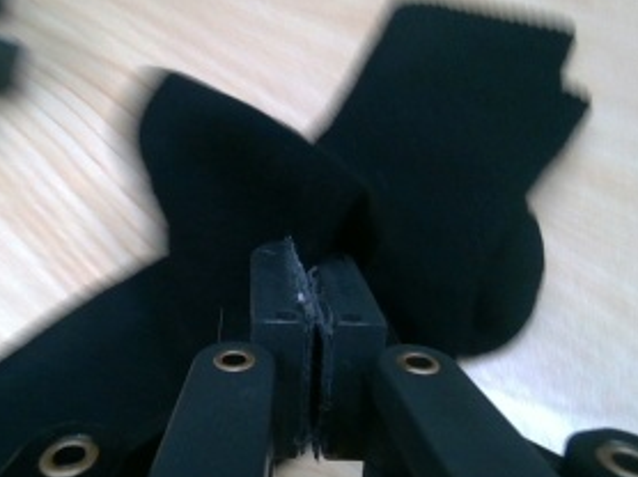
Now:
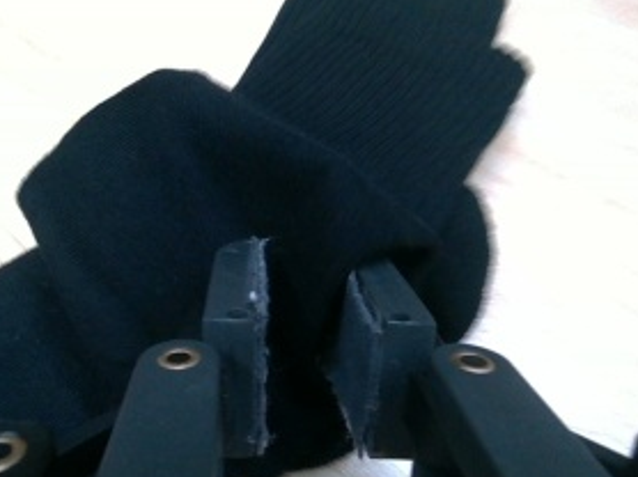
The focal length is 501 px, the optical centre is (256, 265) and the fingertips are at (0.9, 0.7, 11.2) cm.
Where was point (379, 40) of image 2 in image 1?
[449, 76]
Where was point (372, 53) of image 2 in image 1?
[442, 89]
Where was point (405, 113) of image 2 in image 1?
[468, 140]
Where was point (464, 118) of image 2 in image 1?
[523, 144]
